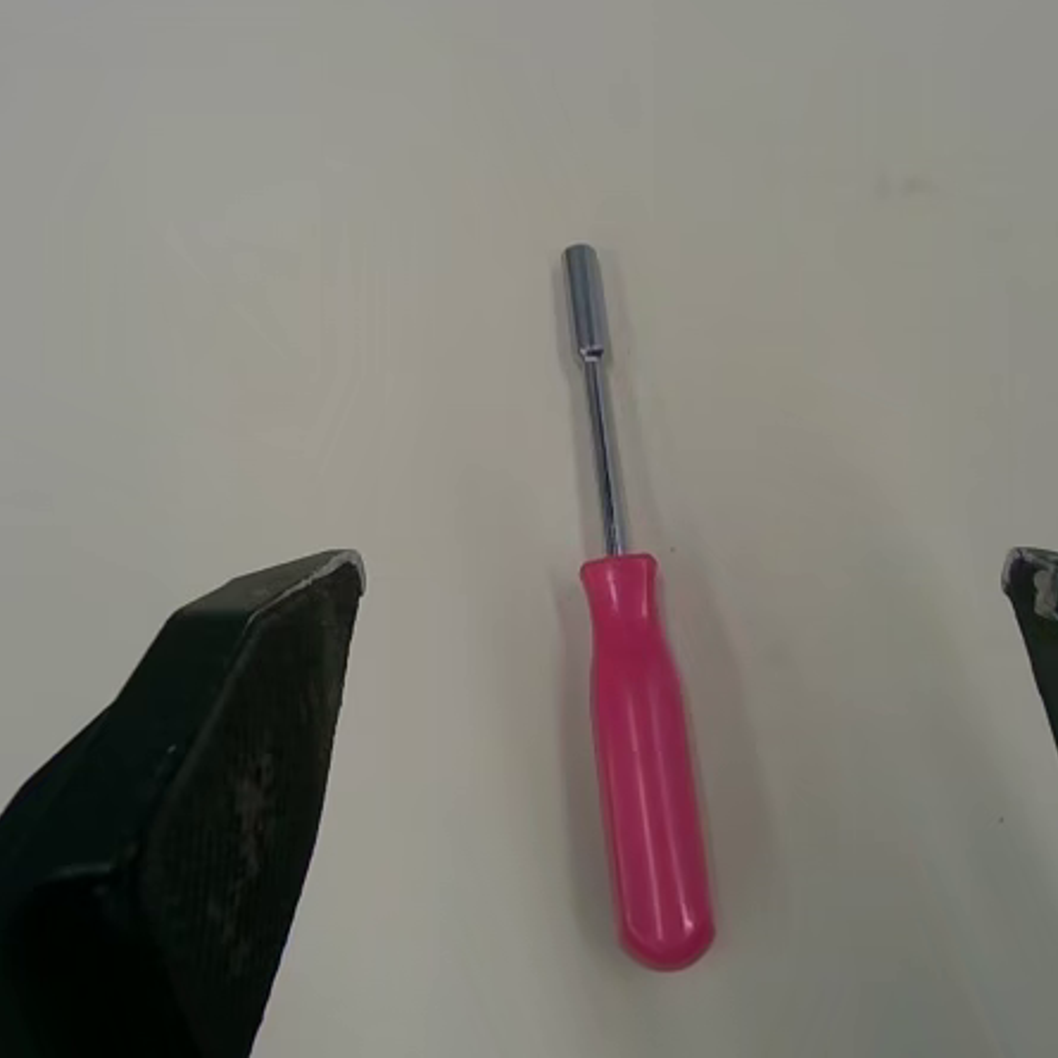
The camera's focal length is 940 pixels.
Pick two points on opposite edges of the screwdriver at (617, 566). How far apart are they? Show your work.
True size ≈ 17.8 cm
Endpoints: (574, 245), (672, 971)
Size in pixels = √((672 − 574)² + (971 − 245)²) = 733 px
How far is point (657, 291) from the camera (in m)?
0.254
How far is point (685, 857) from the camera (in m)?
0.185
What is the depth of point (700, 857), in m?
0.187
